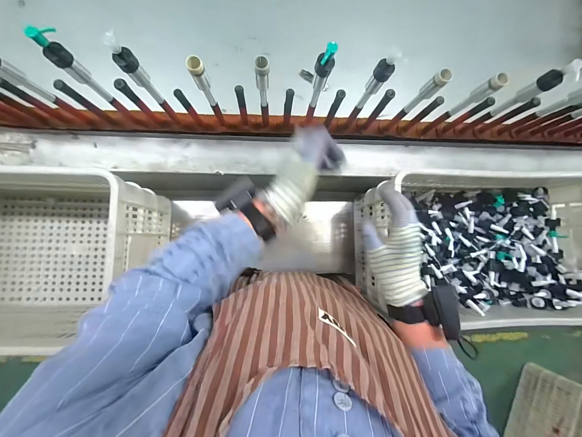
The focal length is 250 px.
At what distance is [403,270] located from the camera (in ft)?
1.24

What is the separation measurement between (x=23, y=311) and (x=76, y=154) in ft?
1.60

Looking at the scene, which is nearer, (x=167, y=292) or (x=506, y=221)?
(x=167, y=292)

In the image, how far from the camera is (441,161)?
2.356ft

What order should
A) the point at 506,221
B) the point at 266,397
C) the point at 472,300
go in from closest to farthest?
the point at 266,397 → the point at 472,300 → the point at 506,221

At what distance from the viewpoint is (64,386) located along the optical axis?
0.16m

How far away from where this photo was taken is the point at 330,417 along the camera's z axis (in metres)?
0.18

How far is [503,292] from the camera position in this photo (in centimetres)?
63.7

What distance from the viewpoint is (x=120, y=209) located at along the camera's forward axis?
1.673 feet

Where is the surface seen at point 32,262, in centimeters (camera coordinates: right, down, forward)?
(-76.3, 12.8, 72.9)

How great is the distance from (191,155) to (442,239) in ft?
2.38

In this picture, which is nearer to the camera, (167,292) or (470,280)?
(167,292)

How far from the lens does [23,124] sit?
57.5 centimetres

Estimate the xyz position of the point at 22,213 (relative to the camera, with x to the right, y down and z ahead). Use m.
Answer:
(-0.797, -0.015, 0.735)

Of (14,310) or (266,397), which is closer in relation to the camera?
(266,397)

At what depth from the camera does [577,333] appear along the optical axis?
1418 millimetres

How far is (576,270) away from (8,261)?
154.6cm

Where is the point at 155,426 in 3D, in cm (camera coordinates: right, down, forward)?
(-8.4, 12.9, 15.4)

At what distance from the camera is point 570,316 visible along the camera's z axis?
2.010 feet

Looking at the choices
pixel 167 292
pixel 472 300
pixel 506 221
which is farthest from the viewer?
pixel 506 221

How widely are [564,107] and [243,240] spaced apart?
28.96 inches

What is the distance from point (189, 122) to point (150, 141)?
0.385ft

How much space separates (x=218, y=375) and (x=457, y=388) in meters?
0.34
